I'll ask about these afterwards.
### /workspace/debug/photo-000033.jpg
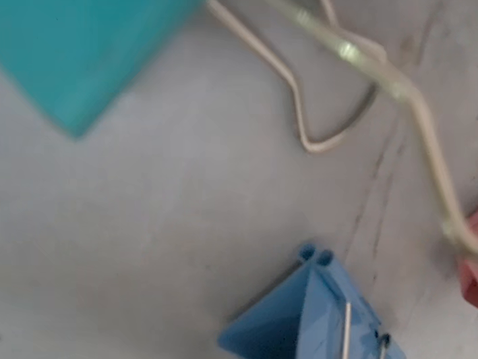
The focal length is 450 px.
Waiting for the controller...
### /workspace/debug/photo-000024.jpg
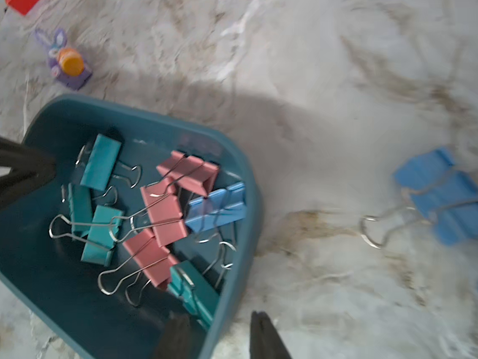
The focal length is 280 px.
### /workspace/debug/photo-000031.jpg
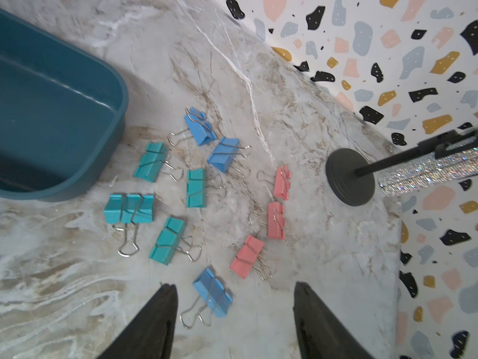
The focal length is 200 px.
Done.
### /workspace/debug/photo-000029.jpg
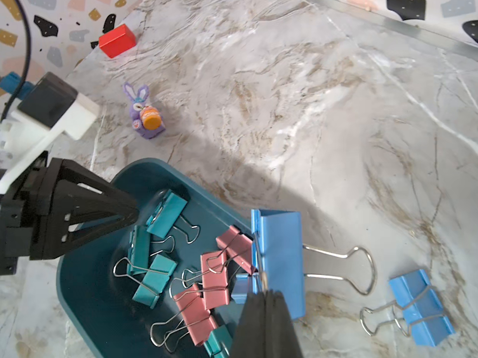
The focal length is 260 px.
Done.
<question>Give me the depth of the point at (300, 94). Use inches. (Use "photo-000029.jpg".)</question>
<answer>The point at (300, 94) sits about 13.6 in away.</answer>
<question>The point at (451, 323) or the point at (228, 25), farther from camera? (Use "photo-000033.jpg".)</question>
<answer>the point at (451, 323)</answer>
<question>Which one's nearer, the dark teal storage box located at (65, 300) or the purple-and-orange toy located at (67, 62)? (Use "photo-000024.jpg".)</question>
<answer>Should be the dark teal storage box.</answer>
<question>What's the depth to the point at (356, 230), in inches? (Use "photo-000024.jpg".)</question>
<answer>That's 8.2 in.</answer>
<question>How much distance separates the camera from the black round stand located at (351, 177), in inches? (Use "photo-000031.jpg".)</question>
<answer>Around 15.3 in.</answer>
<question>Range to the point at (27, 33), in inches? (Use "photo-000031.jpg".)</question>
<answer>I'd say 8.6 in.</answer>
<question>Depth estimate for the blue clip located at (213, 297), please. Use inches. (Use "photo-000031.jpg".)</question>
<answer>I'd say 9.5 in.</answer>
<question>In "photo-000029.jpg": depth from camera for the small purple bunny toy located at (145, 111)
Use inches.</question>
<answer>I'd estimate 15.1 in.</answer>
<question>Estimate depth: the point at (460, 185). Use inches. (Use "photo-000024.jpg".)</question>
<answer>Estimated at 7.2 in.</answer>
